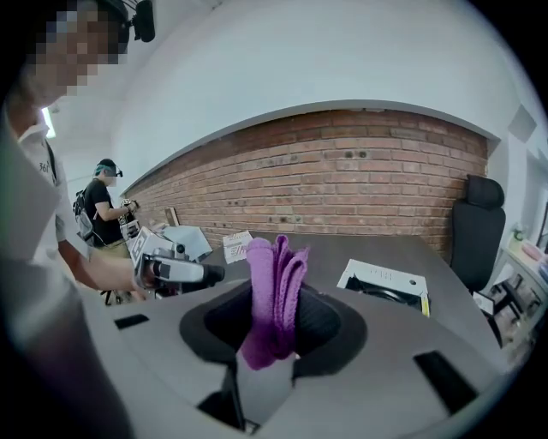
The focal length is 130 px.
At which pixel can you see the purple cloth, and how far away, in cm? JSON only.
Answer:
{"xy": [275, 300], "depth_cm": 8.4}

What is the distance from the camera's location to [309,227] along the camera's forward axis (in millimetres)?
777

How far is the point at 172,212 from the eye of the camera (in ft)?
4.04

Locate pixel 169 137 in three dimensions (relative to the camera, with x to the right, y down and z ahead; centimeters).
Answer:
(-84.6, -65.8, 79.2)

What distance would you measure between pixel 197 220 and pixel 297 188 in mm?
1001

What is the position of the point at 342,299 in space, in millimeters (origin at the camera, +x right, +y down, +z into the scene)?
(42, 49, 64)

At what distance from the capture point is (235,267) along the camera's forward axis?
56.8 cm

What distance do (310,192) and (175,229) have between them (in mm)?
1378

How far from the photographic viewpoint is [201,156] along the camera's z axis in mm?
899

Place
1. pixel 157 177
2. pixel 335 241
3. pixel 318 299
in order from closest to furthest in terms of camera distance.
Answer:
pixel 318 299 → pixel 335 241 → pixel 157 177

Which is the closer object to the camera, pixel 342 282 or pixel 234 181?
pixel 342 282

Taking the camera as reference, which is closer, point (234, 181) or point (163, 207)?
point (234, 181)

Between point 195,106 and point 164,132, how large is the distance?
44.9 cm

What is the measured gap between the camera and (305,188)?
710 millimetres

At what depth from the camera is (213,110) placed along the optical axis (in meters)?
0.59

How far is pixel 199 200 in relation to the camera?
1.06 metres

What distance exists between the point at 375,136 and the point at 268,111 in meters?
0.55

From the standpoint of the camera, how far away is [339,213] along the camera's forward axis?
0.68 metres
